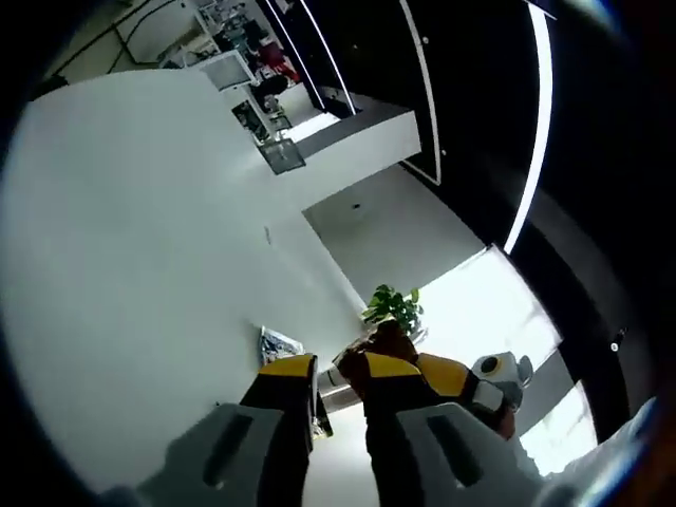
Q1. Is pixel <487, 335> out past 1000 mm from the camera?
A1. Yep.

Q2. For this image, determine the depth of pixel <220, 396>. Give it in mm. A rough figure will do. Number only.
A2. 133

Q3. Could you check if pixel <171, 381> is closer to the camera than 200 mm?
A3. Yep.

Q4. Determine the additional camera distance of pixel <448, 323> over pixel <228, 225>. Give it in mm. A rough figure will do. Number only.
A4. 2097

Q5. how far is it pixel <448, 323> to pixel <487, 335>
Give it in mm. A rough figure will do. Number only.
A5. 545

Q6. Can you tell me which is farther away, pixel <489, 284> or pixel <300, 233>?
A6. pixel <489, 284>

